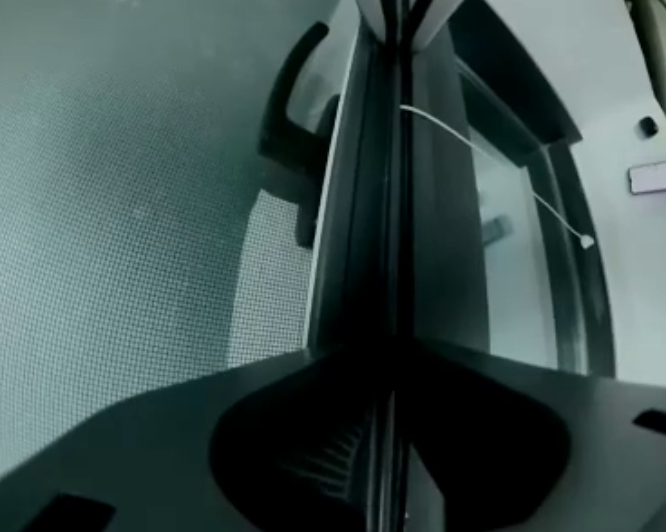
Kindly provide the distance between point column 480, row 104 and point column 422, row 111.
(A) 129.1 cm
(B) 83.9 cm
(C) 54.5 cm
(C) 54.5 cm

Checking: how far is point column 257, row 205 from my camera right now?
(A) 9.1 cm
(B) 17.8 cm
(B) 17.8 cm

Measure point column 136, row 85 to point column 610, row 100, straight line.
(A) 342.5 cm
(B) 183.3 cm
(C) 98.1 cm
(C) 98.1 cm

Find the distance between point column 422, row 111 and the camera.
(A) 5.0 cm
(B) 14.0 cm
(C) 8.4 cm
(B) 14.0 cm

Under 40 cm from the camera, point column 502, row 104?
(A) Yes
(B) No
(B) No

